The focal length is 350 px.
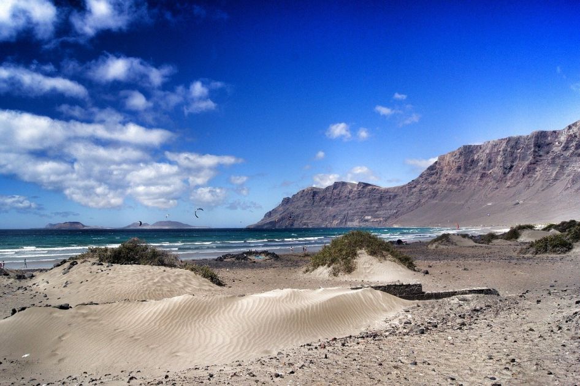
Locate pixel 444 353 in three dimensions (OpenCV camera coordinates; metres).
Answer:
(2.59, 2.68, 5.79)

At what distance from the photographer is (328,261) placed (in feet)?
66.3

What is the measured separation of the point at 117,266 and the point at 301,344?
434 inches

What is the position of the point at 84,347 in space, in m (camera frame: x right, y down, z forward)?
(-4.75, 3.56, 8.00)

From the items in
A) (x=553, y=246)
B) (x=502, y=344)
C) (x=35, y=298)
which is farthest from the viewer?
(x=553, y=246)

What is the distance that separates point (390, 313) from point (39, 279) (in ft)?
49.8

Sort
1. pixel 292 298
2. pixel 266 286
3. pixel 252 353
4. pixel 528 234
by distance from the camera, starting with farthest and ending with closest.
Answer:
pixel 528 234 > pixel 266 286 > pixel 292 298 > pixel 252 353

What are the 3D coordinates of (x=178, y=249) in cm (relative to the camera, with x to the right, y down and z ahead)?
(-1532, 768, 4741)

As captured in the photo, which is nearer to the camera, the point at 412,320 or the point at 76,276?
the point at 412,320

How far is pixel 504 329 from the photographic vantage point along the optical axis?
7.11 meters

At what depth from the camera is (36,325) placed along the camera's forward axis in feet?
29.0

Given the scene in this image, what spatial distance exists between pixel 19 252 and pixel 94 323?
44122mm

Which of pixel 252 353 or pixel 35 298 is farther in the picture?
pixel 35 298

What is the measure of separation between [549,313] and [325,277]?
11.9 m

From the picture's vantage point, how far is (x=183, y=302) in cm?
1042

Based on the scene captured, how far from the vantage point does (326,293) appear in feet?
37.8

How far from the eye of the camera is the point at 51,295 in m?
13.2

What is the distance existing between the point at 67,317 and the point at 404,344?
28.4ft

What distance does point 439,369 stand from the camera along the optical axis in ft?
16.7

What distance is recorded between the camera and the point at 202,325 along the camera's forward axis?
9.30 m

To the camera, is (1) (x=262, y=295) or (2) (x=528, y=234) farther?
(2) (x=528, y=234)

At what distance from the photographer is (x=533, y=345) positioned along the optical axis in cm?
583

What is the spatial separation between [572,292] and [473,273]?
8238 millimetres
